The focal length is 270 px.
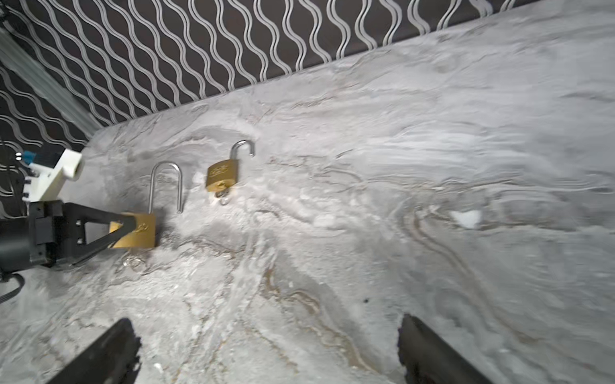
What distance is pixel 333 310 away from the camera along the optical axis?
0.833ft

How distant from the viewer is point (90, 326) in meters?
0.318

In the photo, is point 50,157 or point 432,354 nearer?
point 432,354

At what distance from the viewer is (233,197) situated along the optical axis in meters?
0.371

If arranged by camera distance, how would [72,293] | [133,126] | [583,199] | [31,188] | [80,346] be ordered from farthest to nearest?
[133,126] → [72,293] → [80,346] → [31,188] → [583,199]

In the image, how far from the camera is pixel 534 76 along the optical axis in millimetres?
335

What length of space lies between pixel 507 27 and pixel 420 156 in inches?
9.06

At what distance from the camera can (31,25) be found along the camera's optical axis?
0.510 m

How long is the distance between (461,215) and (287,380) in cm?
20.6

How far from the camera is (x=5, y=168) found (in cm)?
53.2

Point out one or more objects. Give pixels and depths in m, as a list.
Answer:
- blurred glint (136, 263): 0.356 m
- long-shackled padlock (143, 231): 0.343 m

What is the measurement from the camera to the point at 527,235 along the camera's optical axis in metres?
0.248

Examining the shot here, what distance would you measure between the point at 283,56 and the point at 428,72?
27.3 cm

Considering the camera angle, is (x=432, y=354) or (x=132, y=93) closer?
(x=432, y=354)

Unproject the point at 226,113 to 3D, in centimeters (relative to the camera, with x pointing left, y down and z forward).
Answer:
(16.1, -14.4, 50.3)

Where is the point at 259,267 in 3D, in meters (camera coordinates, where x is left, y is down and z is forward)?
(0.056, 0.079, 0.298)

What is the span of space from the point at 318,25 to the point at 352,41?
0.067 m

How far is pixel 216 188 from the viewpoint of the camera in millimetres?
382
